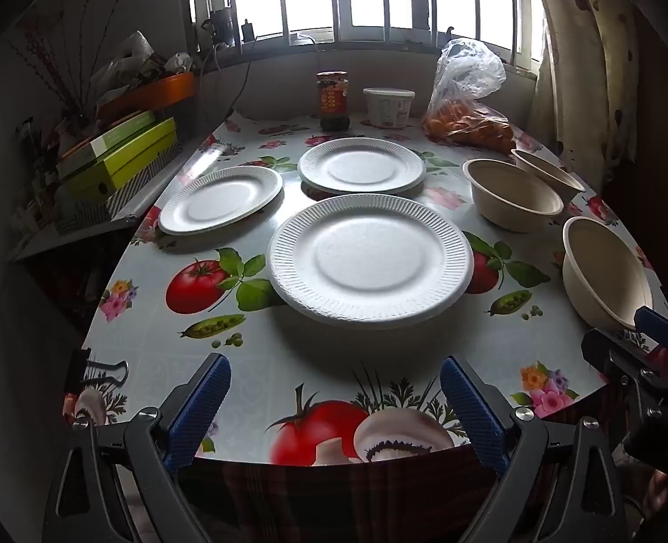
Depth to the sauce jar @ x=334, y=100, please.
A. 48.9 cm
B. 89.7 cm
A
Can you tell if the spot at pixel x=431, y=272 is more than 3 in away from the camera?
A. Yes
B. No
A
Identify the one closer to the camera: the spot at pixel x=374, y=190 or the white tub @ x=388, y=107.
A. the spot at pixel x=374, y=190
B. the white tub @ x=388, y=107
A
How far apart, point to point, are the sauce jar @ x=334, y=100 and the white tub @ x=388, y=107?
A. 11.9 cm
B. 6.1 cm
A
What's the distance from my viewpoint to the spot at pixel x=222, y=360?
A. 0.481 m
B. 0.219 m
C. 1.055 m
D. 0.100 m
D
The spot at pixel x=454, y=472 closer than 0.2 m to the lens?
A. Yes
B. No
A
